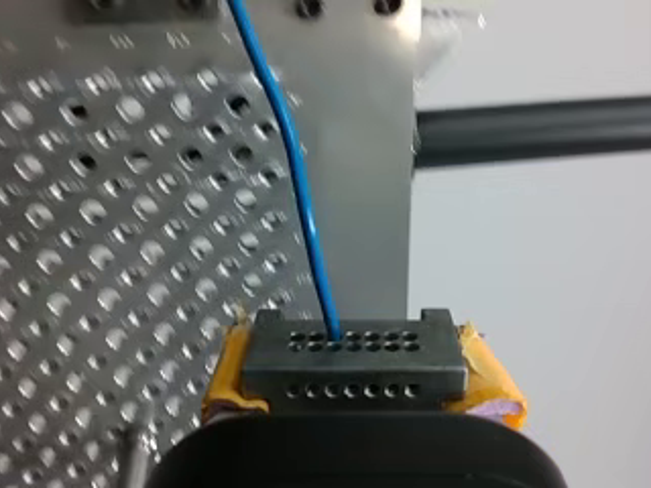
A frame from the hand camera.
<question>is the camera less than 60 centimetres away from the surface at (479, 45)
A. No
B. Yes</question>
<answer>B</answer>
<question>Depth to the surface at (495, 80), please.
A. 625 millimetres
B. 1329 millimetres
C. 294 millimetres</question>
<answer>C</answer>
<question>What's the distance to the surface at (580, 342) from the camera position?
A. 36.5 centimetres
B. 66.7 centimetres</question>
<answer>A</answer>
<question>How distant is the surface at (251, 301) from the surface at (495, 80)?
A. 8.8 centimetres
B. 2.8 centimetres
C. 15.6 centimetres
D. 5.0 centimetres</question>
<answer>C</answer>
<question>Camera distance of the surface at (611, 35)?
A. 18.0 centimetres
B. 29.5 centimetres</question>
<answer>B</answer>
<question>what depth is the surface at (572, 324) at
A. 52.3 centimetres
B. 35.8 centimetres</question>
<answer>B</answer>
